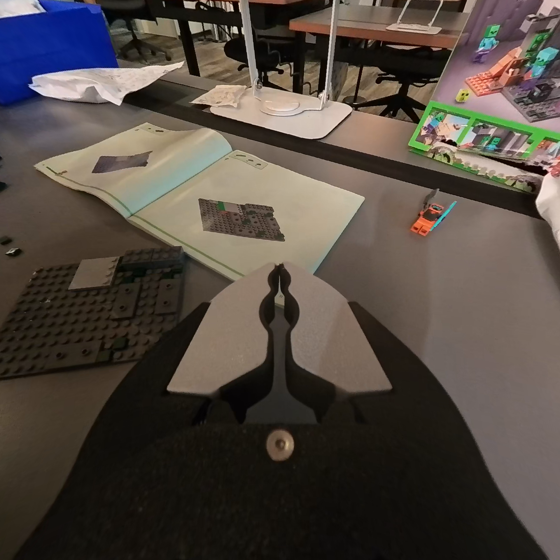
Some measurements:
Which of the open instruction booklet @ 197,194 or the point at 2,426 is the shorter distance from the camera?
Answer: The point at 2,426
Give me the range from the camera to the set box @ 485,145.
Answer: 11.3 inches
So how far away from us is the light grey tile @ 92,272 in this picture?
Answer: 7.9 inches
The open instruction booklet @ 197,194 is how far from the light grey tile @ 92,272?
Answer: 5.3 inches
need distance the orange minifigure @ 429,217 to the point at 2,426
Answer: 14.5 inches
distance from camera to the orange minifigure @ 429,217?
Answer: 9.6 inches
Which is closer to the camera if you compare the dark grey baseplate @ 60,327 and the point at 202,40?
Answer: The dark grey baseplate @ 60,327
